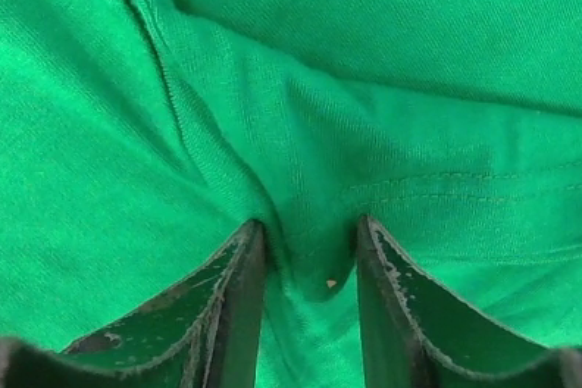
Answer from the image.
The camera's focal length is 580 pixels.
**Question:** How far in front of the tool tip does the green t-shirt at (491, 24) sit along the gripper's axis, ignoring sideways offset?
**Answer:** 3.4 cm

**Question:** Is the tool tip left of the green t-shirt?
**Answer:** yes

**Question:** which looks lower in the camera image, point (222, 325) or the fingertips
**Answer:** point (222, 325)

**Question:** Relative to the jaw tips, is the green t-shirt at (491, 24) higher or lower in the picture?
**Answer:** higher

